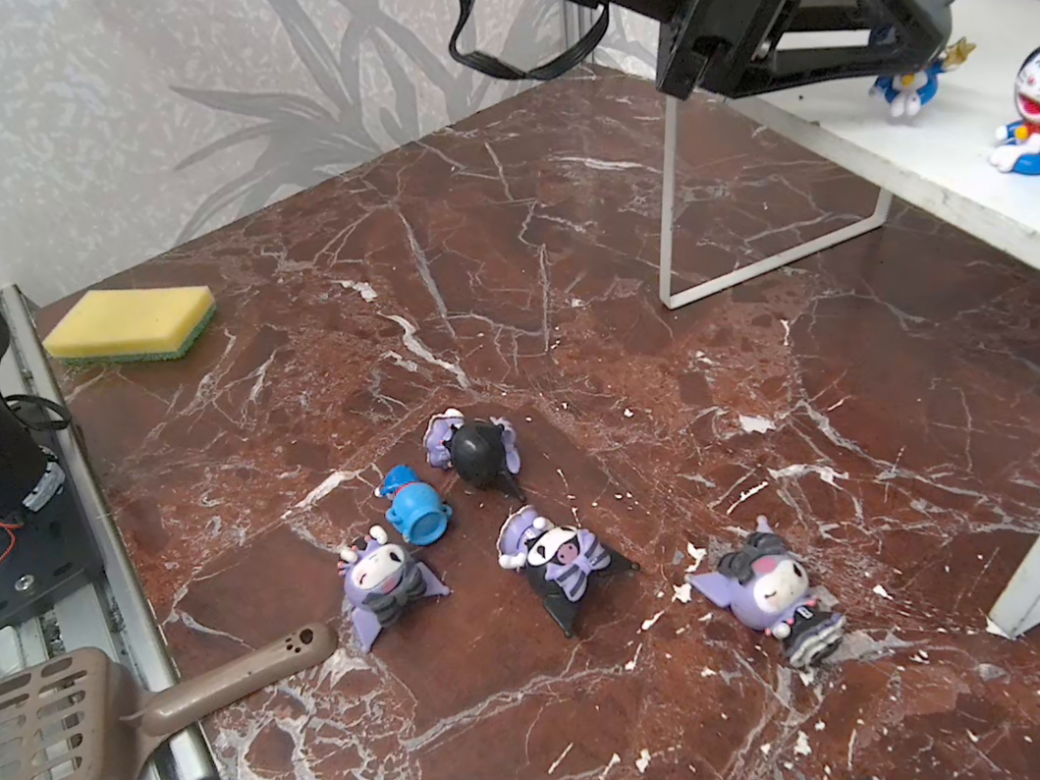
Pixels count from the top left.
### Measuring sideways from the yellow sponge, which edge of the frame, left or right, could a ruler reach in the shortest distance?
left

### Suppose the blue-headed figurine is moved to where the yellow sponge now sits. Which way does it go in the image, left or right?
left

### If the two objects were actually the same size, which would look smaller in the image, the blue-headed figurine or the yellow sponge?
the yellow sponge

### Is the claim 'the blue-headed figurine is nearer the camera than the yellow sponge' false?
no

